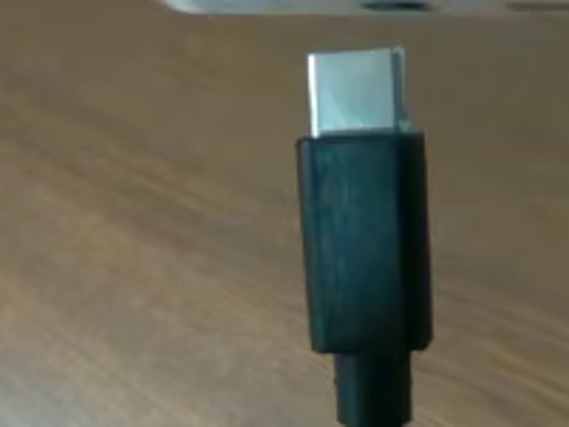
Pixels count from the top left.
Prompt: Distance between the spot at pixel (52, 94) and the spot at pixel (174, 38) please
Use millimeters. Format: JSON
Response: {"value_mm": 73}

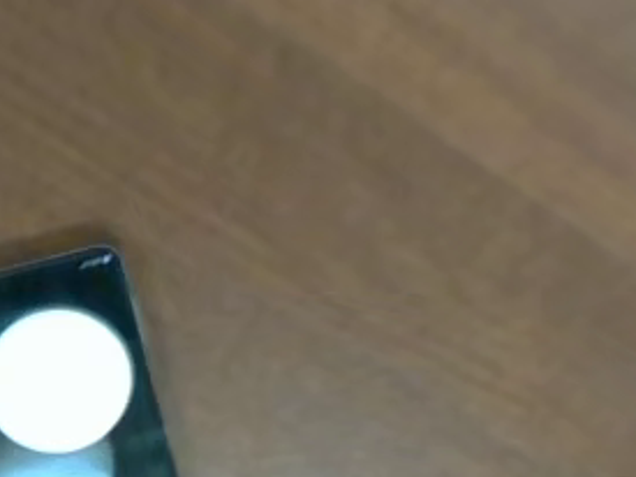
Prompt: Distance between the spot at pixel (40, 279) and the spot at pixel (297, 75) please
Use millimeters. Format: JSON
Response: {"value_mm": 135}

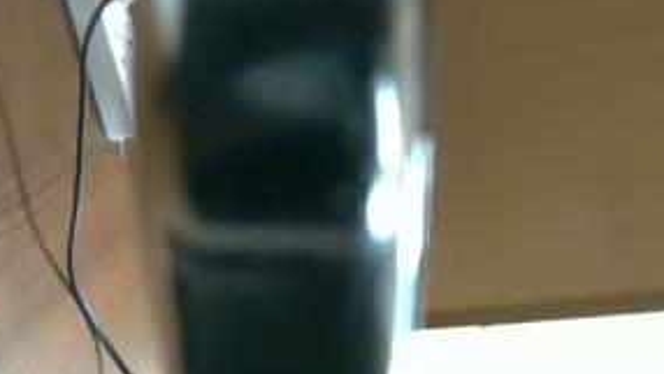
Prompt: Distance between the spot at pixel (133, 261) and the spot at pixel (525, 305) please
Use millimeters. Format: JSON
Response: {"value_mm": 563}

